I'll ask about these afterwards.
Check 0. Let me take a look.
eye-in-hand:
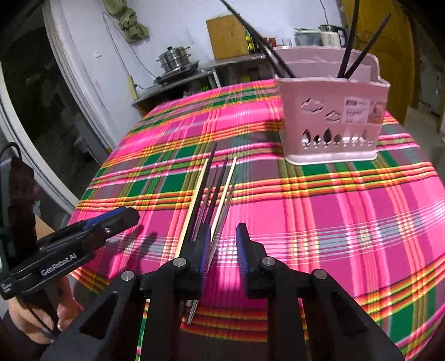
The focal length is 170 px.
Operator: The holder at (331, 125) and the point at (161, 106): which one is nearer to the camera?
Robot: The holder at (331, 125)
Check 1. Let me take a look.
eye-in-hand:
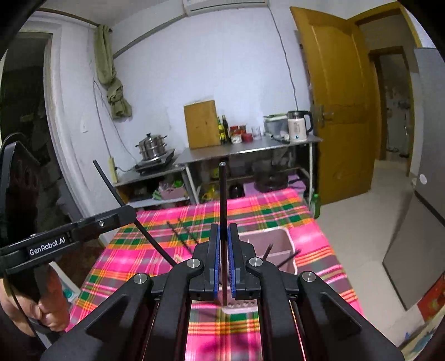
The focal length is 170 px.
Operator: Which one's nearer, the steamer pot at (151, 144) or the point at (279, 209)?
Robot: The point at (279, 209)
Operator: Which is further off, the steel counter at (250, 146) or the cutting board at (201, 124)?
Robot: The cutting board
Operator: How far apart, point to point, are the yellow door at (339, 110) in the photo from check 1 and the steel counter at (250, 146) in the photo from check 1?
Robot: 35.2 inches
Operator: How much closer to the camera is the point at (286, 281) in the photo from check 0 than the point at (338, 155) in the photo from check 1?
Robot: 48.8 inches
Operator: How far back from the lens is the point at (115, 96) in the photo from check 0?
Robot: 40.0 inches
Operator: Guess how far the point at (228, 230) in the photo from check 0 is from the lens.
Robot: 6.8 inches
